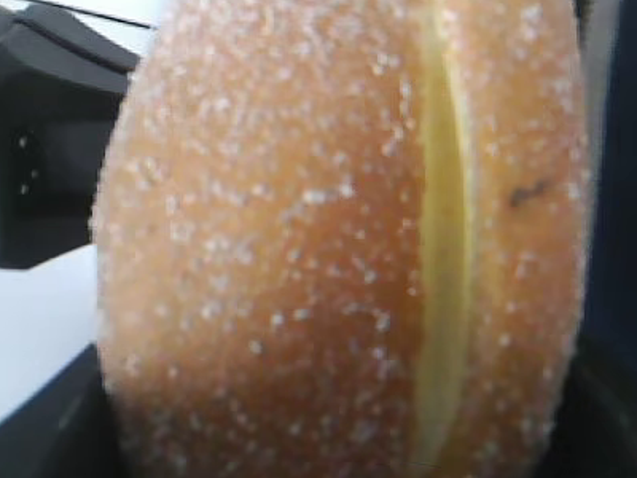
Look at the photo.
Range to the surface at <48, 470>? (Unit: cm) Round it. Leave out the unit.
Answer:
8
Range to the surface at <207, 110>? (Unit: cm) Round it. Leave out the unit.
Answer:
8
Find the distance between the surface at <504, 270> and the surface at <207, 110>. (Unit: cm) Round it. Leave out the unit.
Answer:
3
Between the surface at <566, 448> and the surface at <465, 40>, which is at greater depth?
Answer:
surface at <566, 448>
